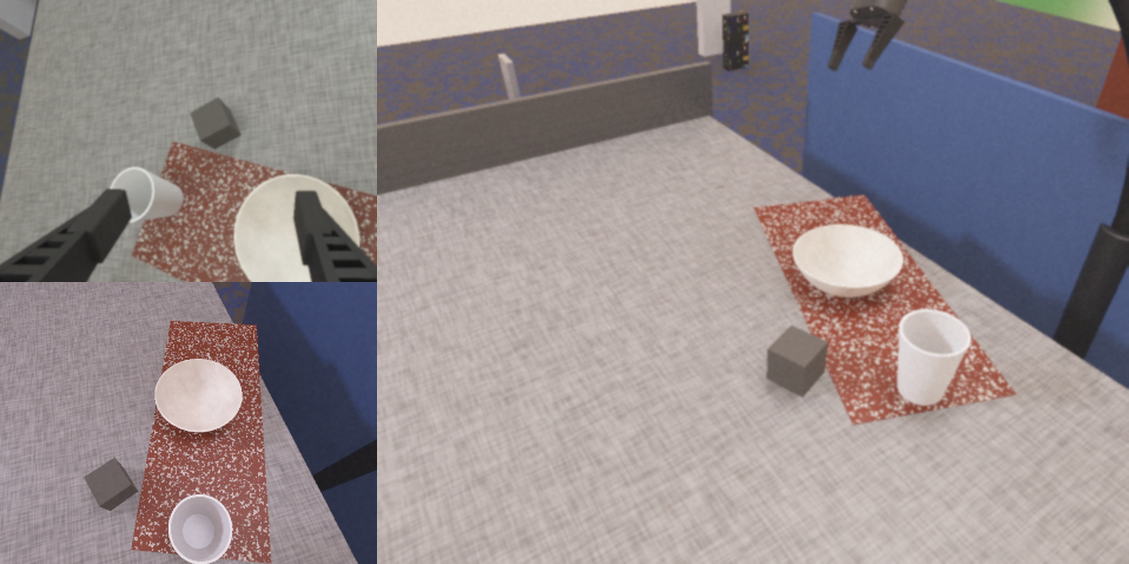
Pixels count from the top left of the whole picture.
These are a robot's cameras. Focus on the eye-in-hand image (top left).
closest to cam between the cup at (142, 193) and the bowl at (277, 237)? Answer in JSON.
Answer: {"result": "bowl"}
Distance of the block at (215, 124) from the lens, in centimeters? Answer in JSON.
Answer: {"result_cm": 47.1}
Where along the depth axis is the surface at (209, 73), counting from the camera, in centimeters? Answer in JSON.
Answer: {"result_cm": 58.4}
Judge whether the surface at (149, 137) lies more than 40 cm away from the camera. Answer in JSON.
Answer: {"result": true}
